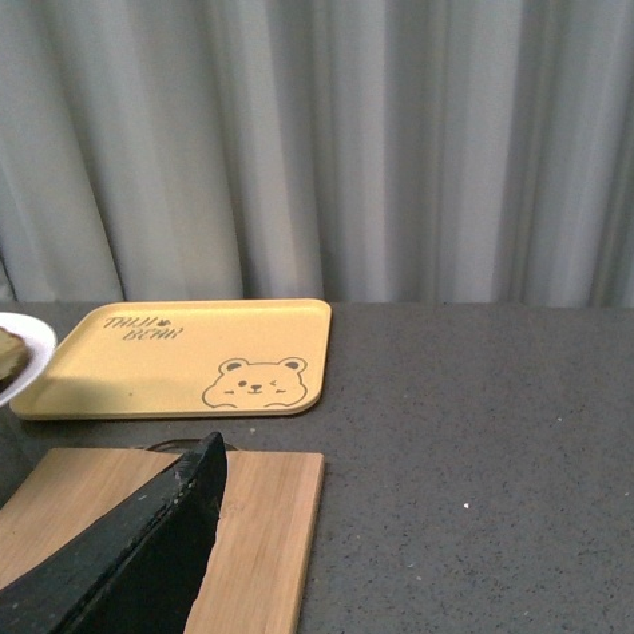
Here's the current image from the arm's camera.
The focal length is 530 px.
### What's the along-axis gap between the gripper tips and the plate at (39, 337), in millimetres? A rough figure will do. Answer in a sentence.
Along the gripper's pointing direction, the plate at (39, 337) lies ahead of the fingertips by 296 millimetres.

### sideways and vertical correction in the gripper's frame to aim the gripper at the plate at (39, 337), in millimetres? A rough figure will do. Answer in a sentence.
To line the gripper up with the plate at (39, 337) in its own frame, it should move 298 millimetres left and 156 millimetres down.

